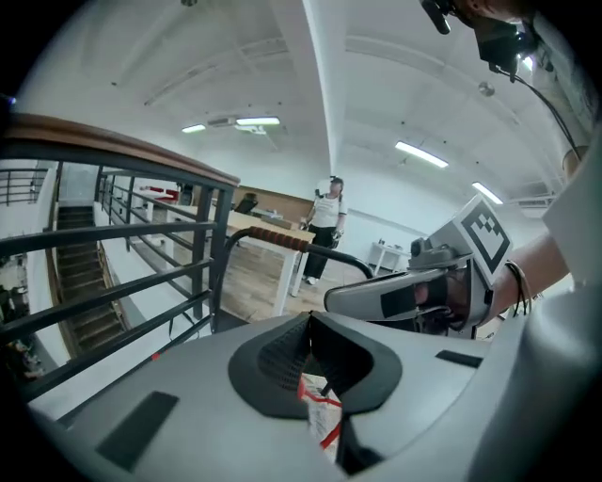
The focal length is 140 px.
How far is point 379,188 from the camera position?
382.4cm

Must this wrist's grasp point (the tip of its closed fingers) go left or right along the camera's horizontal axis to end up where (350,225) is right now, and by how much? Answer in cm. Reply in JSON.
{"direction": "right", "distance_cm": 132.9}

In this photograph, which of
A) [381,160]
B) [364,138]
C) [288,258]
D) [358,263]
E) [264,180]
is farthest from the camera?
[264,180]

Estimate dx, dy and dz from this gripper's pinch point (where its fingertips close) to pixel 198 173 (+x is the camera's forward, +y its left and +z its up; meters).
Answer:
(0.294, 0.384, 0.289)

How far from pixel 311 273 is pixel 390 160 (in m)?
3.735

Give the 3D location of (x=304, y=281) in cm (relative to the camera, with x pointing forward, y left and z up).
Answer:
(206.3, 2.9, -60.8)

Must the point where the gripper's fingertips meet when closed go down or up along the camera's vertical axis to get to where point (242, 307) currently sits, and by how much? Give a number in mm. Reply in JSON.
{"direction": "down", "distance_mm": 560}

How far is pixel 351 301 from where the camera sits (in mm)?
115

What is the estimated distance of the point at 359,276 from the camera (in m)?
3.003

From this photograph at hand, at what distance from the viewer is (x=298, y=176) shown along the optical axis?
423.2 centimetres

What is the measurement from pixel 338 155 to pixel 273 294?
4174 millimetres

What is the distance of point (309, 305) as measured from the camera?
1.509 meters

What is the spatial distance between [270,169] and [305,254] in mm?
3923

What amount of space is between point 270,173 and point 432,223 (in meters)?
5.406

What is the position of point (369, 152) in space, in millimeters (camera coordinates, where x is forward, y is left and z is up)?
(3475, -1774, 2485)

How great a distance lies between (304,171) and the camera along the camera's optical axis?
13.722 ft

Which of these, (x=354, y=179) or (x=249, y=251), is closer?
(x=249, y=251)

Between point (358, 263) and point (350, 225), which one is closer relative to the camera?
point (358, 263)

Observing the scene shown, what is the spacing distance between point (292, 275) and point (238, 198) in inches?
152.28

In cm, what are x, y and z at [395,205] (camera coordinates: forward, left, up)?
(379.1, -265.2, 104.8)

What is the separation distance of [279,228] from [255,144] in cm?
467.2

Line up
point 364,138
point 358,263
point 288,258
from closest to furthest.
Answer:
point 358,263 < point 288,258 < point 364,138

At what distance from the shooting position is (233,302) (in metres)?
1.201

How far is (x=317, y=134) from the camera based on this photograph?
1852 mm

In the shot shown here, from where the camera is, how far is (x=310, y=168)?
13.561 ft

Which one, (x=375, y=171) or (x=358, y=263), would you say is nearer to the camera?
(x=358, y=263)

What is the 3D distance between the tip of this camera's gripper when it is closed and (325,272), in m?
2.670
